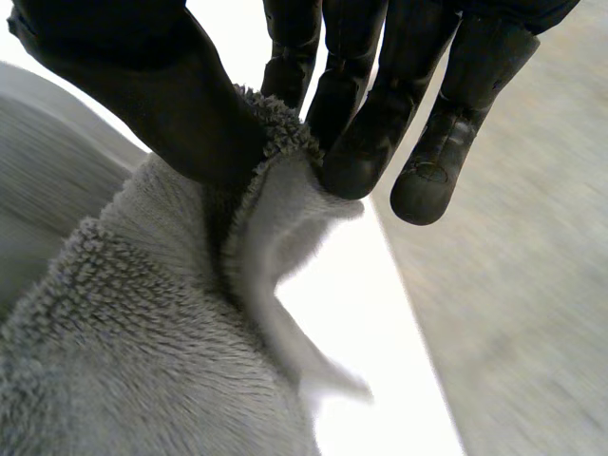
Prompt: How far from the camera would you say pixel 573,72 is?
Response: 60.5 centimetres

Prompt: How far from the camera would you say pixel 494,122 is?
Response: 65.8 centimetres

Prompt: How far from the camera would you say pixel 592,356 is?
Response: 48.5 centimetres

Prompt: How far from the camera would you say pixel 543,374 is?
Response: 51.0 centimetres

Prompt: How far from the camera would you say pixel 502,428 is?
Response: 51.9 centimetres

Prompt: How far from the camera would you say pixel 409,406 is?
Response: 47.2 centimetres

